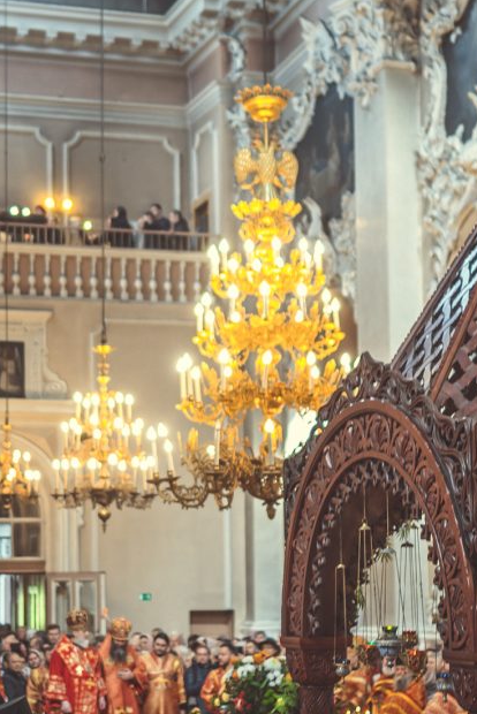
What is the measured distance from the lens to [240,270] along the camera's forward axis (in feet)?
36.8

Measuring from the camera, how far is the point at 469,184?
1698 centimetres

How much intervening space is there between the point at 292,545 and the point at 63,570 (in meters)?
16.3

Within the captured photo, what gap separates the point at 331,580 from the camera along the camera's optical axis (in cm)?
705

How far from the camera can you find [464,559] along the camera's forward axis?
216 inches

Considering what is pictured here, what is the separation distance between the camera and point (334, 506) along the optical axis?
22.3ft

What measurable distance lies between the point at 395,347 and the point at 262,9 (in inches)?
276

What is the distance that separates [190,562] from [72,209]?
19.0 feet

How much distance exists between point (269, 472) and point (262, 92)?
277 centimetres

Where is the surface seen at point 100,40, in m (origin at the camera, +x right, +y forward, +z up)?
(-2.11, 24.57, 4.84)

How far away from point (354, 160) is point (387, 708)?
9.13m

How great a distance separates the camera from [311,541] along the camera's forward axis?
6.94 meters

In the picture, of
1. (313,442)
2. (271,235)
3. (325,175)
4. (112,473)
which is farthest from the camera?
(325,175)

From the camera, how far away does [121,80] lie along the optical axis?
2547cm

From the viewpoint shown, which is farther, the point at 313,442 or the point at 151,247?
the point at 151,247

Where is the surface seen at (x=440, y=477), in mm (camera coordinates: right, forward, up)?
(710, 5667, -423)

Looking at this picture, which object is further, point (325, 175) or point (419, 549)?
point (325, 175)

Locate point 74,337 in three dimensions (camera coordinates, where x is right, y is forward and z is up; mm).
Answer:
(-2414, 23630, 279)

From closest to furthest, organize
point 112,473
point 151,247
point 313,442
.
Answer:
point 313,442
point 112,473
point 151,247

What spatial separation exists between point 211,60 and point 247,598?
8075 millimetres

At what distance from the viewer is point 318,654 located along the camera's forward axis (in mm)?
7154

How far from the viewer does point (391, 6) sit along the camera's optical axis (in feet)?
59.7

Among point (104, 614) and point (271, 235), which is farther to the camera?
point (104, 614)
